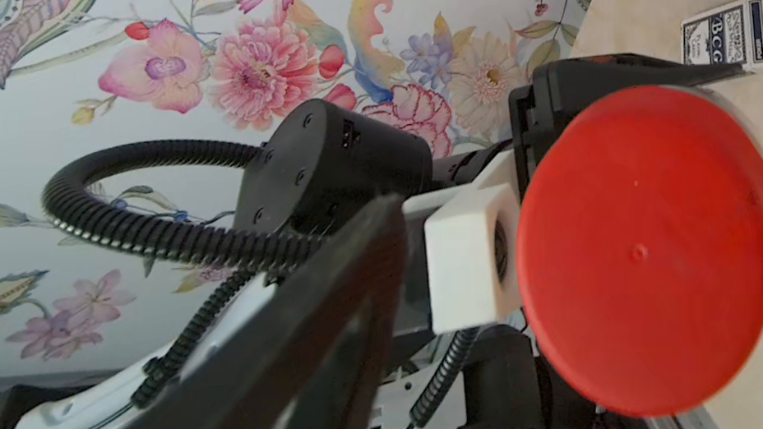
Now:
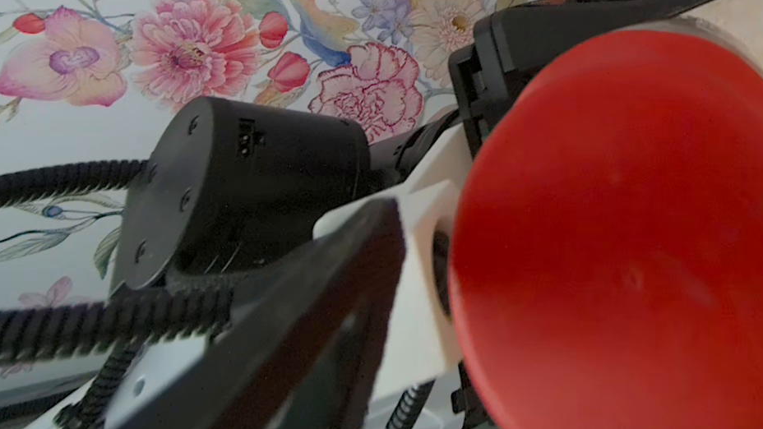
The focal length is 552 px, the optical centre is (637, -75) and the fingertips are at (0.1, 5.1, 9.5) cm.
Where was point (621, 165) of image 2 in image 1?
[641, 175]
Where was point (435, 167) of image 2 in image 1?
[495, 174]
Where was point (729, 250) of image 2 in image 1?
[710, 244]
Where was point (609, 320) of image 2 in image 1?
[622, 280]
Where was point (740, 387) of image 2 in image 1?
[707, 339]
